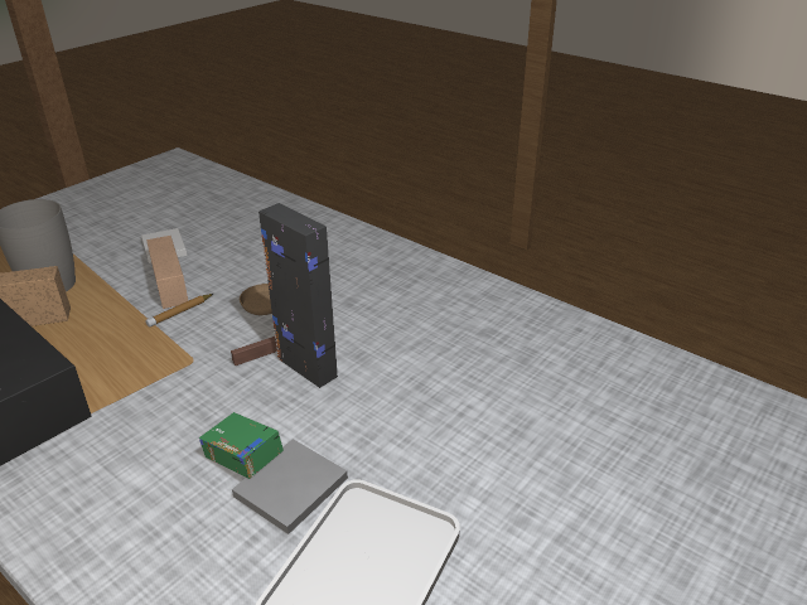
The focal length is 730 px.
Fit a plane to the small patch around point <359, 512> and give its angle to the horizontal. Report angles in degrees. Approximately 0°.
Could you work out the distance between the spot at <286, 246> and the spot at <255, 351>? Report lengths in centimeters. Approximately 18.3 cm.
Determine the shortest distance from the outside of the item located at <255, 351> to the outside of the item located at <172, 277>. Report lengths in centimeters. Approximately 15.8 cm.
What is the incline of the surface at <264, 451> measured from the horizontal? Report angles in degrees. Approximately 79°.
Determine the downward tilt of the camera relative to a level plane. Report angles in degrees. Approximately 34°.
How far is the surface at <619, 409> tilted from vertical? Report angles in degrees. Approximately 90°.
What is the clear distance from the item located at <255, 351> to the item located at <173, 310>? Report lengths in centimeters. Approximately 13.8 cm.
